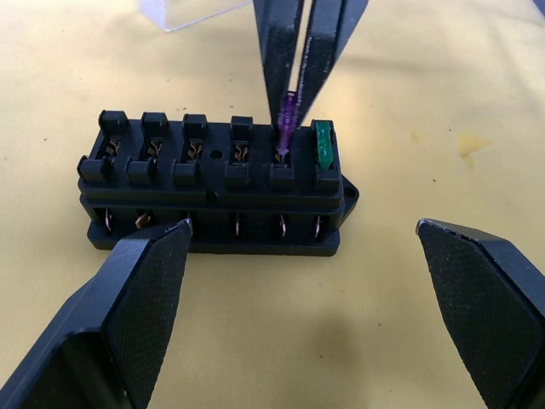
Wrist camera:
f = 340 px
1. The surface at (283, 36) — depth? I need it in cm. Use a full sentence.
The surface at (283, 36) sits 9.4 cm from the camera.
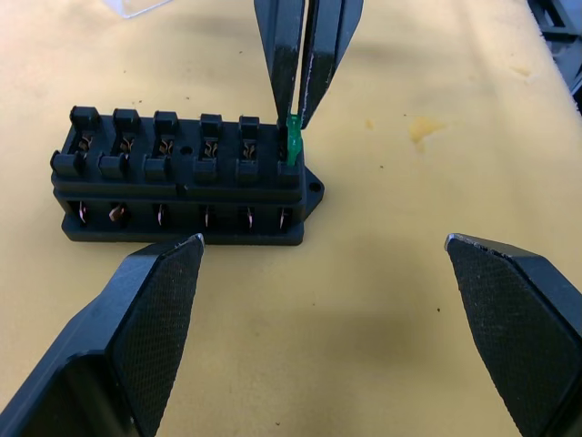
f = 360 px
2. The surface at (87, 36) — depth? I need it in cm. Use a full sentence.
The surface at (87, 36) sits 20.6 cm from the camera.
